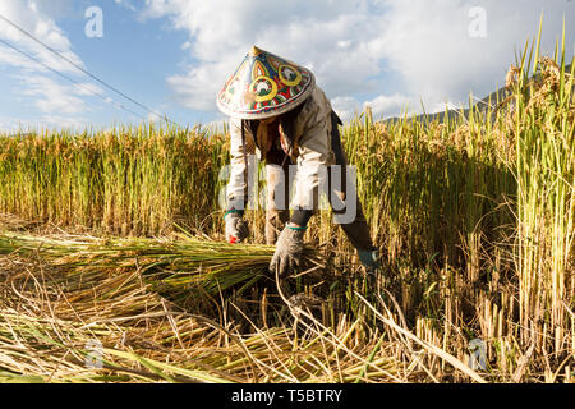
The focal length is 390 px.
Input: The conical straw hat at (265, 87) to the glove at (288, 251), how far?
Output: 0.67 m
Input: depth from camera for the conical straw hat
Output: 1.57 m
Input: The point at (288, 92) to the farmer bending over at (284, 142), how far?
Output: 0.29 m
